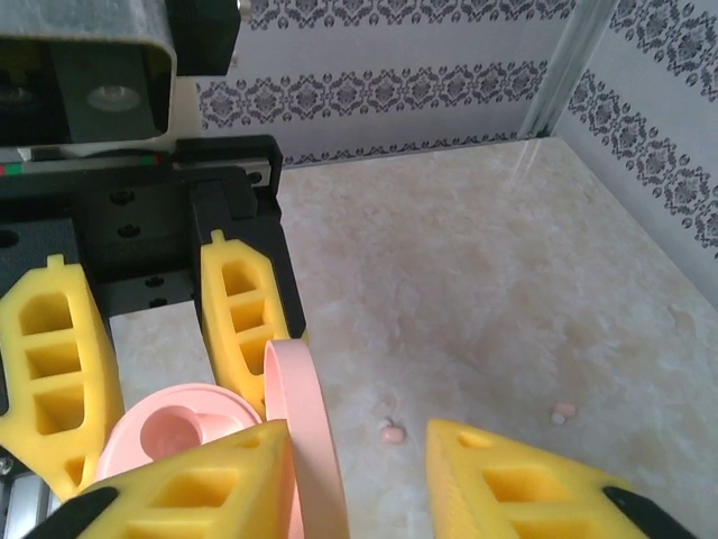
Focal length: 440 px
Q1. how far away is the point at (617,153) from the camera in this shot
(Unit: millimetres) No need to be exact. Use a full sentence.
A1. Seen from the camera, the point at (617,153) lies at a depth of 669 millimetres.

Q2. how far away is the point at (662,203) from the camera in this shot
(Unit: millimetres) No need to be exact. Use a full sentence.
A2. Seen from the camera, the point at (662,203) lies at a depth of 612 millimetres.

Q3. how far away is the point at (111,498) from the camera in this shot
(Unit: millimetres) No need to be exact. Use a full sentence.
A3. Seen from the camera, the point at (111,498) lies at a depth of 61 millimetres.

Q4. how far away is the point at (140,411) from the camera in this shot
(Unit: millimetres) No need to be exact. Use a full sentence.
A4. Seen from the camera, the point at (140,411) lies at a depth of 107 millimetres.

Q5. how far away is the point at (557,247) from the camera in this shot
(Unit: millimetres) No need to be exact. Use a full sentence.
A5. Seen from the camera, the point at (557,247) lies at a depth of 594 millimetres.

